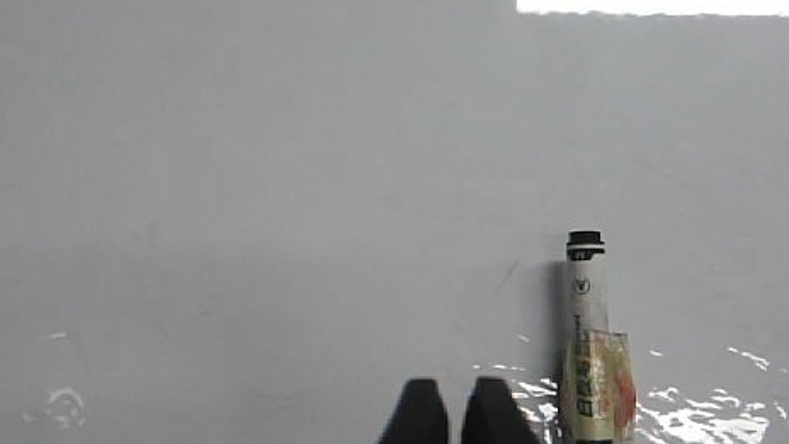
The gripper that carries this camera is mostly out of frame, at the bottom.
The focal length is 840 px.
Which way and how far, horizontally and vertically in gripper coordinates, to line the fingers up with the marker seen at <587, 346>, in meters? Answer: right: 0.052 meters and down: 0.093 meters
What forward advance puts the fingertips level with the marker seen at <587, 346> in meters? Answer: 0.183 meters
